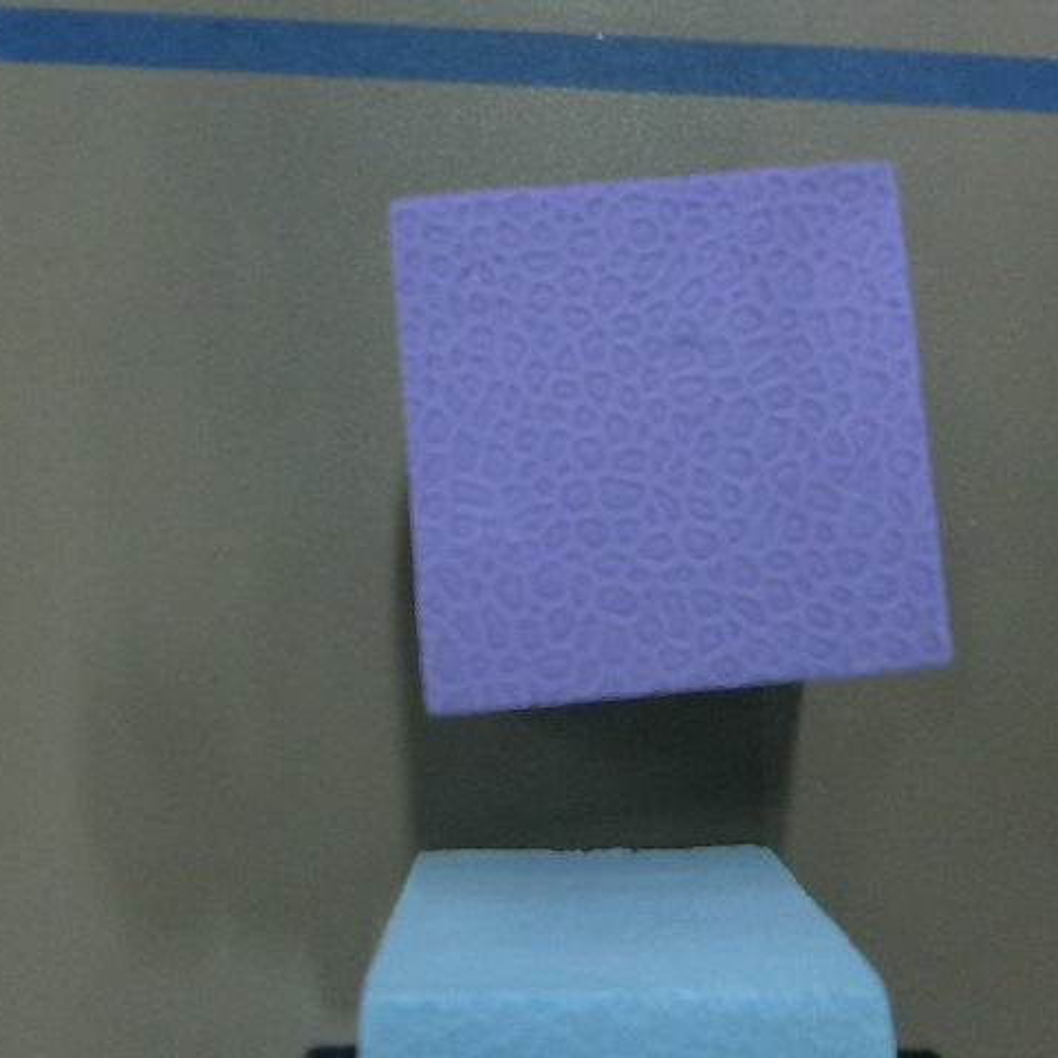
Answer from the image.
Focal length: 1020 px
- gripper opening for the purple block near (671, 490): 60 mm
